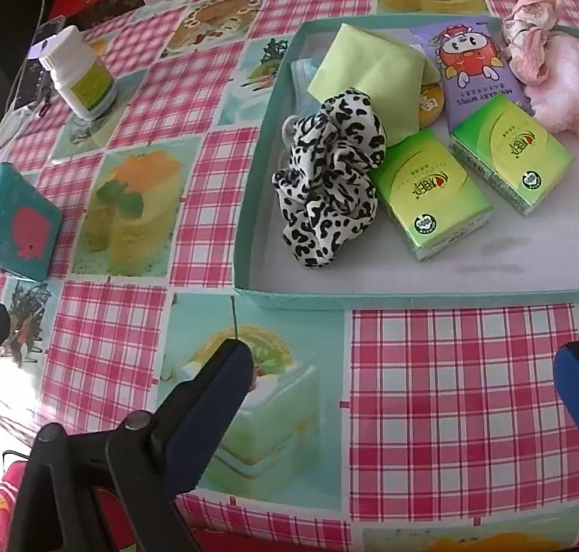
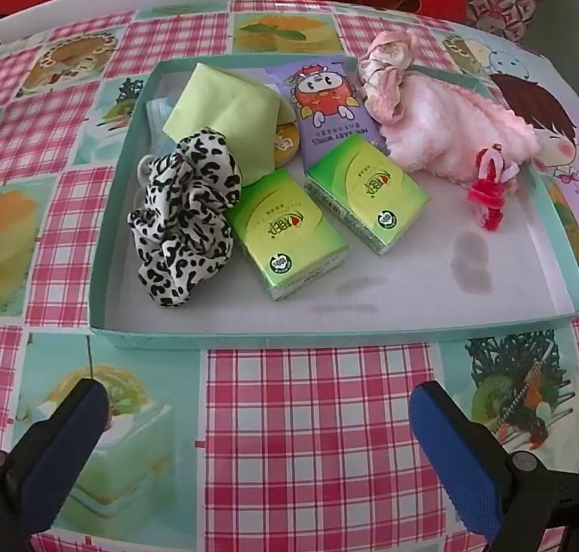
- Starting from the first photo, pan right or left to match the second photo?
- Right.
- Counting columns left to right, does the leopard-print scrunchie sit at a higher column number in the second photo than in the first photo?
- No.
